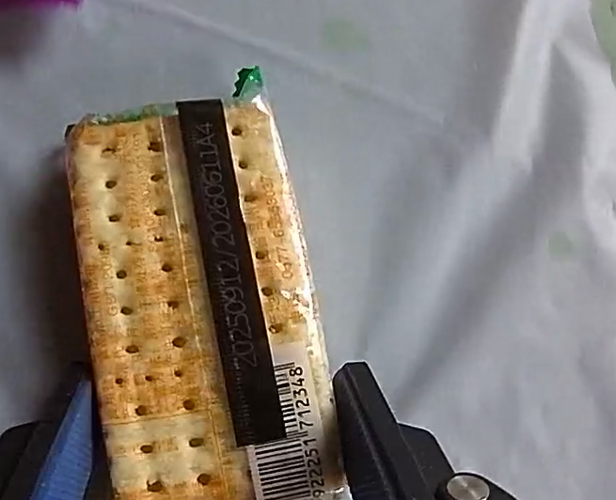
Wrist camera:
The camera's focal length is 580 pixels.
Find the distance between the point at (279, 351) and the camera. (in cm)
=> Looks like 10.7 centimeters.
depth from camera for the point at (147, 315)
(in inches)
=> It's 4.2 inches away.
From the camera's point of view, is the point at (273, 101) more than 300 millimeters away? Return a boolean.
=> False
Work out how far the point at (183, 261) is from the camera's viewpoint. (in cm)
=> The point at (183, 261) sits about 11.0 centimeters away.
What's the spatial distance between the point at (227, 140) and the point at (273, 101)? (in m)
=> Looks like 0.030 meters.
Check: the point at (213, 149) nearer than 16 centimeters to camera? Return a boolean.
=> True
